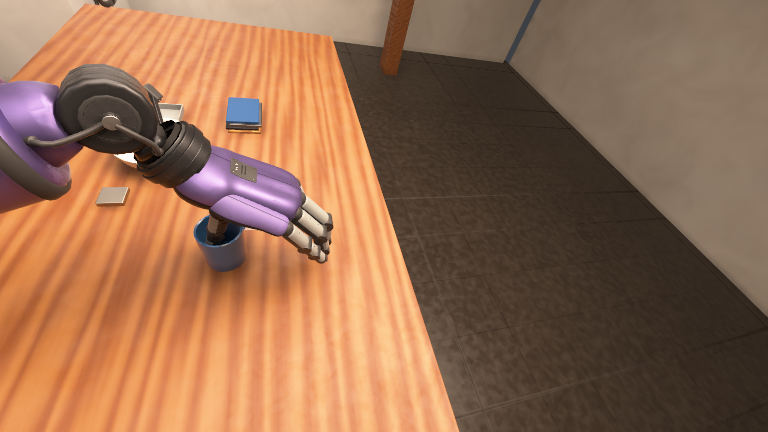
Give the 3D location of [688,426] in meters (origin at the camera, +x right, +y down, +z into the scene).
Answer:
(1.534, 1.061, 1.566)

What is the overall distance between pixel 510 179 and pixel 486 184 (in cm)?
27.4

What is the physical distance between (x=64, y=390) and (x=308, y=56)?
130.5 centimetres

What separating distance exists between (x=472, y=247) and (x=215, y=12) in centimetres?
350.8

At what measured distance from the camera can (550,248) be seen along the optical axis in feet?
7.19

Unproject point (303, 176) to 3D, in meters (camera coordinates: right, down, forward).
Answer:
(-0.224, -0.110, 0.866)

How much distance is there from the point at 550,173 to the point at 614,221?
2.091 ft

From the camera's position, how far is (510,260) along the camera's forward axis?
2.04m

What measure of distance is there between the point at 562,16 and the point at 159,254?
4633 millimetres

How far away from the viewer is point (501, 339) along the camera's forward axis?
1.66m

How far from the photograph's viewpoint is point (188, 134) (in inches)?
15.39

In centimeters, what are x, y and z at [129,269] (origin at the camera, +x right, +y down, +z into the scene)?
(-49.3, 10.4, 60.2)

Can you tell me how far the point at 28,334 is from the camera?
0.50 metres

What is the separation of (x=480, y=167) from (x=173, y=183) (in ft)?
8.33

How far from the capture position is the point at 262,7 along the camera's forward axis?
330.1 cm

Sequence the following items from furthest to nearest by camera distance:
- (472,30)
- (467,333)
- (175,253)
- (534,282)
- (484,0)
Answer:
1. (472,30)
2. (484,0)
3. (534,282)
4. (467,333)
5. (175,253)

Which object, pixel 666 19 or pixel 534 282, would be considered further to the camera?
pixel 666 19

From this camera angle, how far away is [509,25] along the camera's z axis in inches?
160.84

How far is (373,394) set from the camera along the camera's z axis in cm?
55.1

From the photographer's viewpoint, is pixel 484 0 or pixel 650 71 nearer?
pixel 650 71

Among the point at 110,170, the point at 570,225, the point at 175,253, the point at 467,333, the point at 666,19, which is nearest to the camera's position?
the point at 175,253

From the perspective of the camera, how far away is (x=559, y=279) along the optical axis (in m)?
2.02

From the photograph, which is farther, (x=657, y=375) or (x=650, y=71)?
(x=650, y=71)
